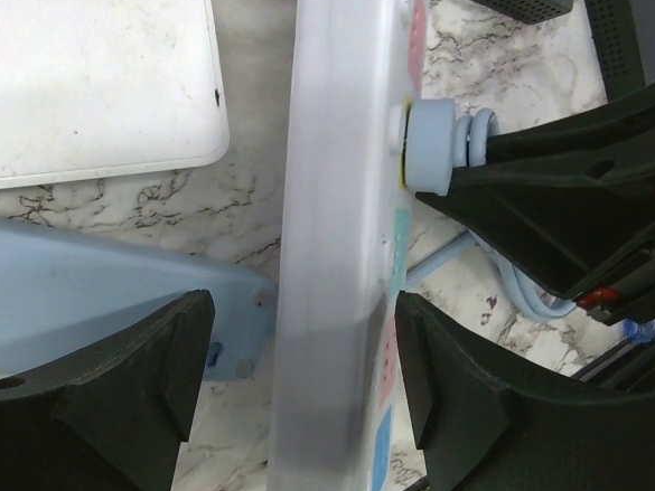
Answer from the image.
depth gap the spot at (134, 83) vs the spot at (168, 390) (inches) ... 1
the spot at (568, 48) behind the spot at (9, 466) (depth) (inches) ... 9
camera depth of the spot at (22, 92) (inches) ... 5
